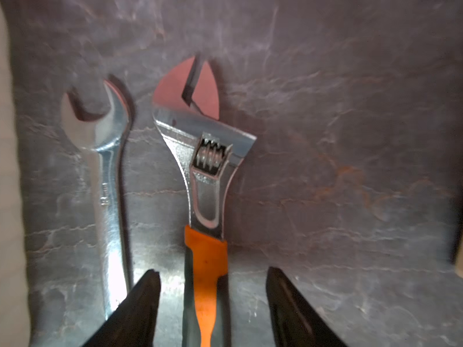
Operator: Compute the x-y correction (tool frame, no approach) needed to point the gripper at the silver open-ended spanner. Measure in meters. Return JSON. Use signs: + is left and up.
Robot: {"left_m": 0.062, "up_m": 0.057}
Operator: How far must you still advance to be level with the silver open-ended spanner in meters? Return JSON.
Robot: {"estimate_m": 0.038}
